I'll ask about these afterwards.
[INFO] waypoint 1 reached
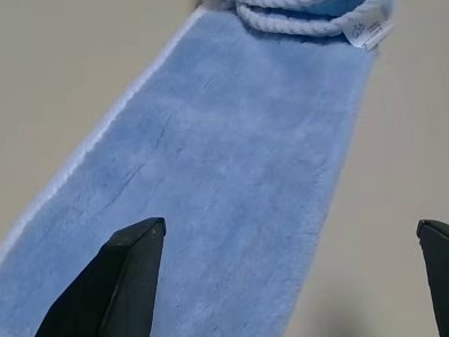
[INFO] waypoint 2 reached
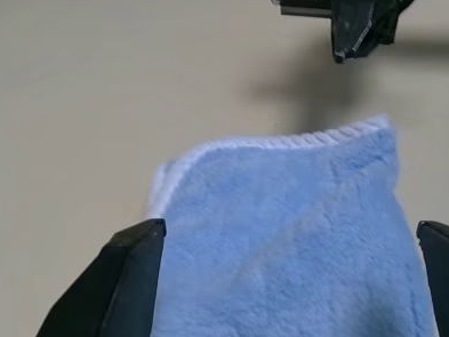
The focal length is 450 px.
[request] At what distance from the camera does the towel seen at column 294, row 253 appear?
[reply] 7.8 inches
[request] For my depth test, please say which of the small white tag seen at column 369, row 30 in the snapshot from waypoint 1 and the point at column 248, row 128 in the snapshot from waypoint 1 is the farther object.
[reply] The small white tag seen at column 369, row 30 in the snapshot from waypoint 1
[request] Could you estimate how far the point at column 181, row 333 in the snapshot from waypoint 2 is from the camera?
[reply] 7.1 inches
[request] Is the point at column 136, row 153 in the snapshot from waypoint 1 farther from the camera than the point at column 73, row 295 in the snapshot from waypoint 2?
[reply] Yes
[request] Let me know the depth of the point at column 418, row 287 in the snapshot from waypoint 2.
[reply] 7.1 inches
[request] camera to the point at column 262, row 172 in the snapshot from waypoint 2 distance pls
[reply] 9.5 inches
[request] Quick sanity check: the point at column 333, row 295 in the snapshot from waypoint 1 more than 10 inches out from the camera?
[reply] No
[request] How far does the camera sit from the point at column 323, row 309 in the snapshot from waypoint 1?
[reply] 5.9 inches
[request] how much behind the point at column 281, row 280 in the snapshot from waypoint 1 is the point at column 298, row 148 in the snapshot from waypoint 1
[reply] 1.5 inches
